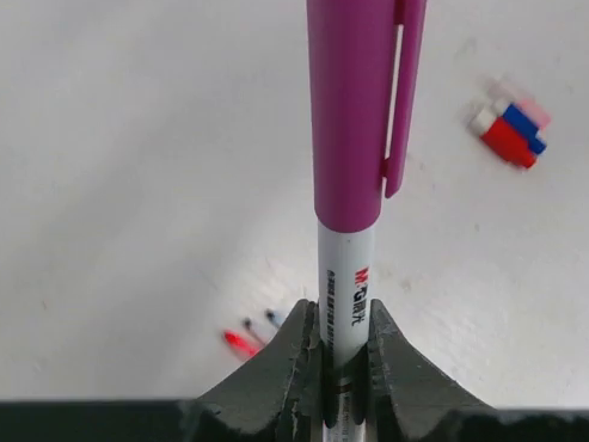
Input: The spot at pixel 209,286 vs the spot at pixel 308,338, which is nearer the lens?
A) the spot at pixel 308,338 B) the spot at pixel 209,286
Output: A)
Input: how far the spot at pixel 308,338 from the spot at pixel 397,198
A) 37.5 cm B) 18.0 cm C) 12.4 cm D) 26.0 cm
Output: B)
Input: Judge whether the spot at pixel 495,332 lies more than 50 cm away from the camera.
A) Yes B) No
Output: B)
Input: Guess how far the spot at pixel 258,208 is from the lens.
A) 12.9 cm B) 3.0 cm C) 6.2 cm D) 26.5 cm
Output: D)
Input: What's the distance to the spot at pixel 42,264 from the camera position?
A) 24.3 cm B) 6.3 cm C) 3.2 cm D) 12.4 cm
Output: A)
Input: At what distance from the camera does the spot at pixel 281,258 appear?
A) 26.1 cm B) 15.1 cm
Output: A)
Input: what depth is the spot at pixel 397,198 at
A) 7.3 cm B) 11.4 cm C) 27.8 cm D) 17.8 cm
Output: C)
